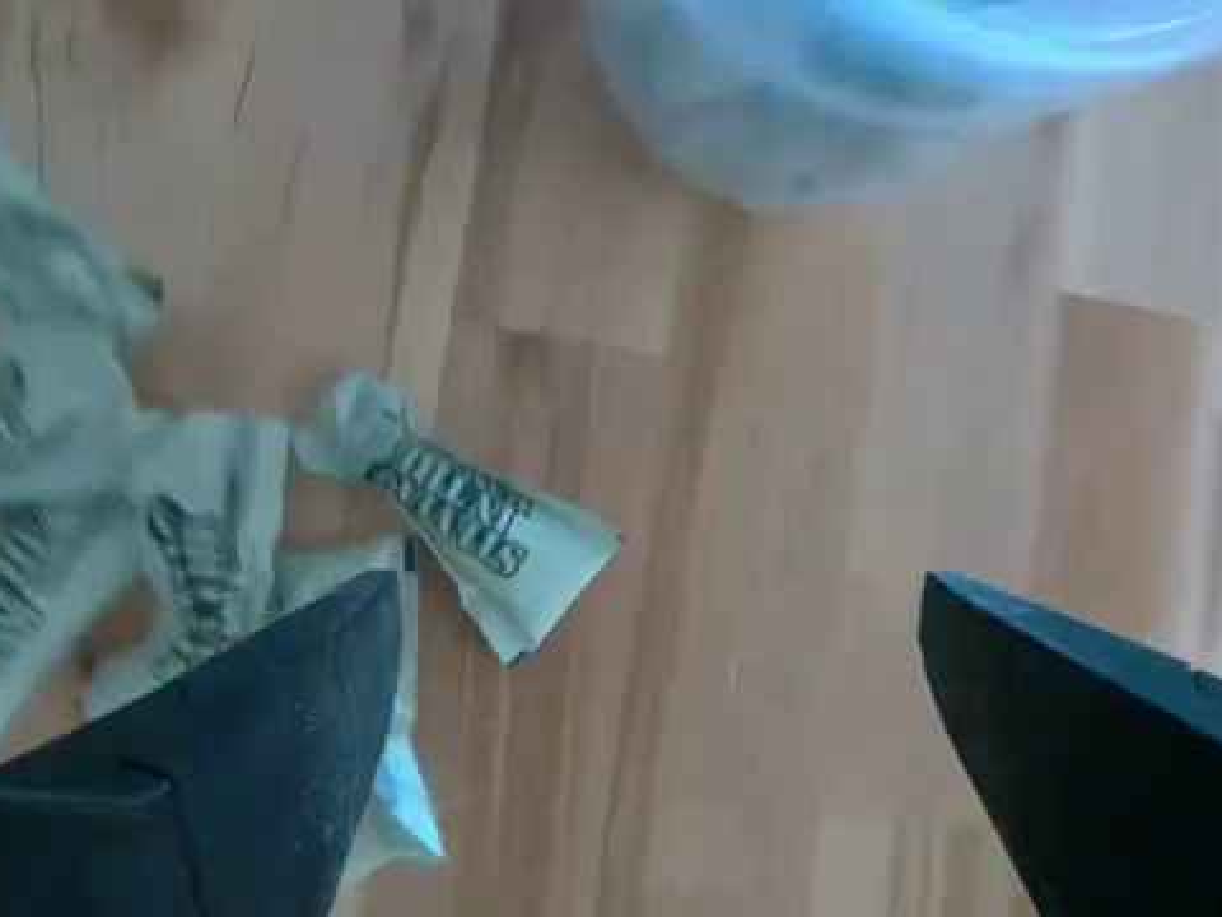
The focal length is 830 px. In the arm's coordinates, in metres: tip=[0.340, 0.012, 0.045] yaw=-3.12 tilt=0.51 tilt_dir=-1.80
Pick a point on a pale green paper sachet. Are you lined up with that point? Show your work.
Pale green paper sachet: at (520, 546)
Where the gripper would land: (609, 591)
Gap right in the image ≈ -0.018 m
Gap up in the image ≈ 0.008 m
Image right, in the arm's axes = (cos(yaw), sin(yaw)) = (cos(-3.12), sin(-3.12)) = (-1.000, -0.022)
Image up, in the arm's axes = (-sin(yaw), cos(yaw)) = (0.022, -1.000)
Move = gap right × image right + gap up × image up = -0.018 × (-1.000, -0.022) + 0.008 × (0.022, -1.000) = (0.018, -0.008) m
Goal = tip + move = (0.340, 0.012) + (0.018, -0.008) = (0.358, 0.004) m
Distance to move = √(0.018² + (-0.008)²) = 0.01970 m
Lined up (within 0.02 m)? 0.01970 < 0.02, so yes
